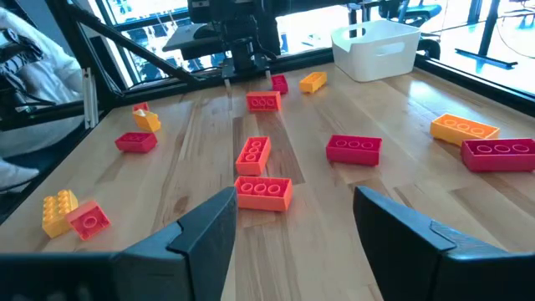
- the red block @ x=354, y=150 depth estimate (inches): 13.0
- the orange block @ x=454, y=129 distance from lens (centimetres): 33.3
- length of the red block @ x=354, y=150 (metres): 0.063
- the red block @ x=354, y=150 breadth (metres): 0.035
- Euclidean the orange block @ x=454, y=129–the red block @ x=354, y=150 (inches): 5.0
